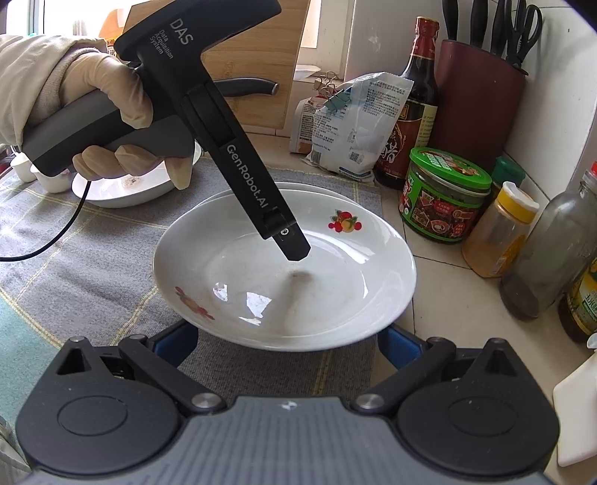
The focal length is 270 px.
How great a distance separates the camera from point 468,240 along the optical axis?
269 mm

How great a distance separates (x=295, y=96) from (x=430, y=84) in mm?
221

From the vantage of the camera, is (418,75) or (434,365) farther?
(418,75)

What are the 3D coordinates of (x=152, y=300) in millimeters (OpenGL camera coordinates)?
(-109, -35, -202)

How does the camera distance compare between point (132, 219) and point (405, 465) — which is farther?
point (132, 219)

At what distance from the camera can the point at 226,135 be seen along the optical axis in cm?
12.1

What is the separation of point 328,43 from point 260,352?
53.8 centimetres

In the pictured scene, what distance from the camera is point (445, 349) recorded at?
3.07 inches

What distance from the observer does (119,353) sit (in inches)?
2.98

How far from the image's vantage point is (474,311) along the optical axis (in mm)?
219

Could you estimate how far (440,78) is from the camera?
0.263 m

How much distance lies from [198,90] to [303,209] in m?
0.129

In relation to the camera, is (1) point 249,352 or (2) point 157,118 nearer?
(2) point 157,118

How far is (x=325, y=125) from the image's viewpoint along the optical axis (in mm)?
347

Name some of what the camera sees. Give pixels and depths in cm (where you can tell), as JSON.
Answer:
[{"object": "mat", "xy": [75, 269], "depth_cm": 21.3}, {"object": "desk", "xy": [459, 310], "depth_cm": 21.9}, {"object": "jar", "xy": [446, 196], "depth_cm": 24.9}, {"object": "bag", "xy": [355, 127], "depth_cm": 32.5}, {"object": "bowl", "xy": [123, 194]}, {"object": "white plate", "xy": [284, 287], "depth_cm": 17.5}]

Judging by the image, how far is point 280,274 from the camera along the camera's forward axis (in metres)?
0.183

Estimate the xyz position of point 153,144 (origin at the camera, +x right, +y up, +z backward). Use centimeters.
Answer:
(-8.4, 7.0, -14.8)

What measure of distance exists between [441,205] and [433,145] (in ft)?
0.382
